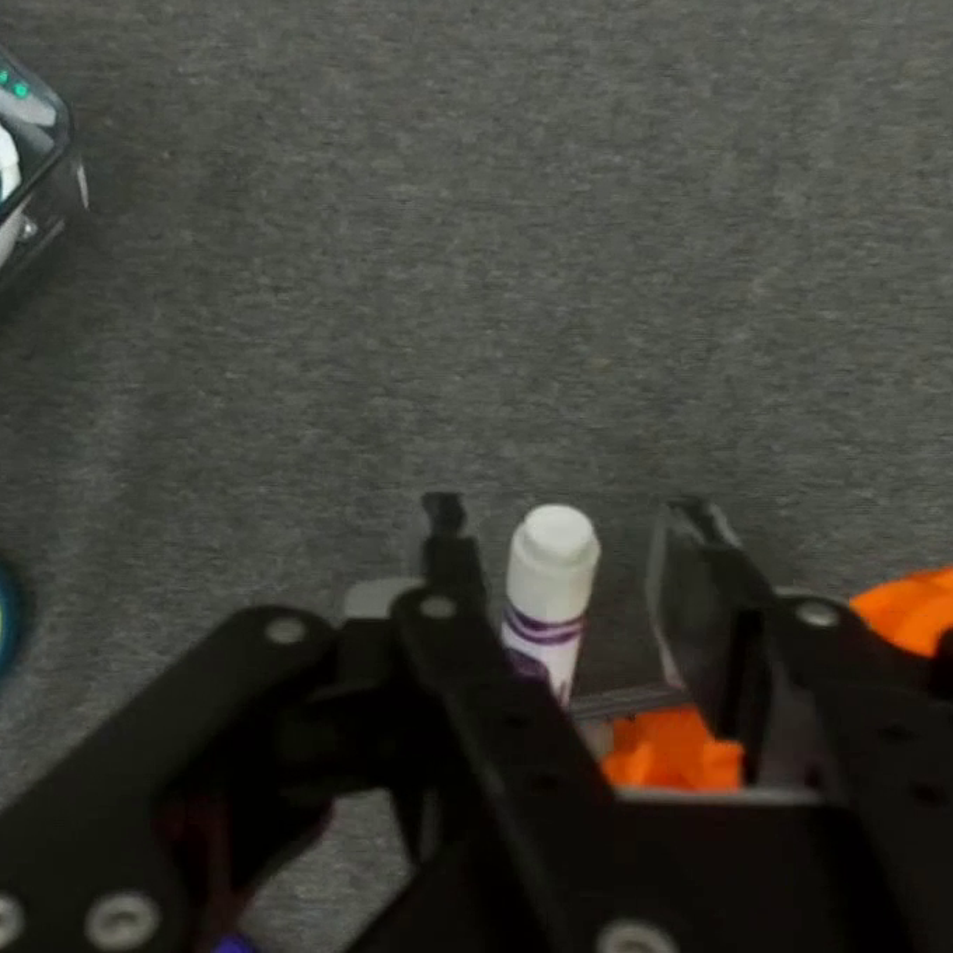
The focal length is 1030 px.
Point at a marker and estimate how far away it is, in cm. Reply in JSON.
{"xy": [554, 551], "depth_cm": 17.7}
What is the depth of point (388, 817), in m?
0.303
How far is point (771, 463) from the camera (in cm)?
32.2
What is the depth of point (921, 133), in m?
0.332
